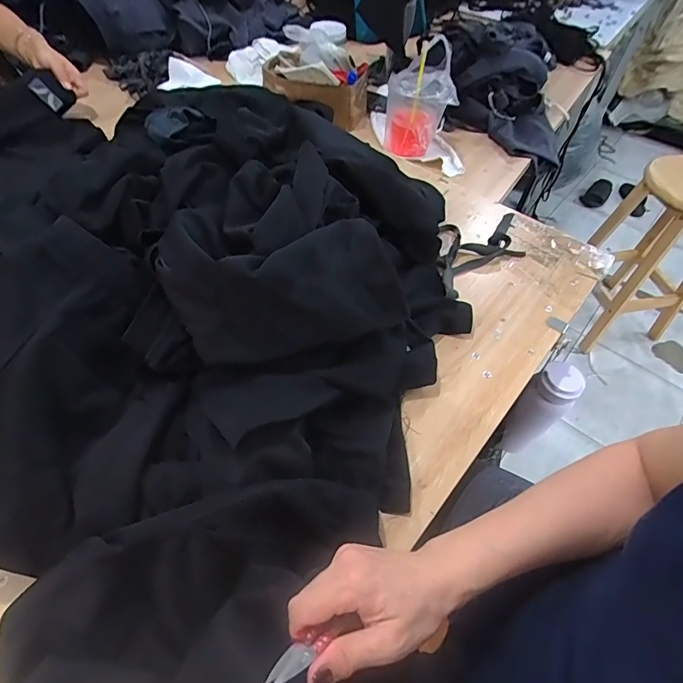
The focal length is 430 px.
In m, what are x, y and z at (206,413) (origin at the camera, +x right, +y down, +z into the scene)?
(-0.126, 0.067, 0.403)

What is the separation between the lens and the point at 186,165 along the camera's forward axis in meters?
0.533

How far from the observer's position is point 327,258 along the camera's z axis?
0.450 m

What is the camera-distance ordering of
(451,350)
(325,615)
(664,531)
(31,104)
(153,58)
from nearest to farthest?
(664,531) → (325,615) → (451,350) → (31,104) → (153,58)

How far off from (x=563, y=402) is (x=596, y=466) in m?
0.353

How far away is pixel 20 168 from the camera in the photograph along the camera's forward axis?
2.498ft

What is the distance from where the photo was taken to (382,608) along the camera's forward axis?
28.1cm

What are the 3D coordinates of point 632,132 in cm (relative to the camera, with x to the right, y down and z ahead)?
(143.4, -103.1, 213.1)

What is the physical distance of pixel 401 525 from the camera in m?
0.458

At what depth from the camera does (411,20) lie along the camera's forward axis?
101.4 cm

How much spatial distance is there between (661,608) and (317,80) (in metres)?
1.007

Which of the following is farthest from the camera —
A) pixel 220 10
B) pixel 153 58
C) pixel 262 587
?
pixel 220 10

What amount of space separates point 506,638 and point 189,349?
37.5cm

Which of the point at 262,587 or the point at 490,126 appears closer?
the point at 262,587

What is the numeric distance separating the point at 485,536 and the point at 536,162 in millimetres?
921

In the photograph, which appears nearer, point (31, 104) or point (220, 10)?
point (31, 104)

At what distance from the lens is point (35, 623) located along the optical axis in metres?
0.359

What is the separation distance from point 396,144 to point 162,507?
0.843 metres

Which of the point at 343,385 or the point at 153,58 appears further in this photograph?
the point at 153,58

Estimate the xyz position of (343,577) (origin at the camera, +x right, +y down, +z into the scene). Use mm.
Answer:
(1, 157, 288)

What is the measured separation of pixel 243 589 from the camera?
38.6 centimetres

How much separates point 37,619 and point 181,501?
14.6 cm

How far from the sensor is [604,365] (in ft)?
4.935
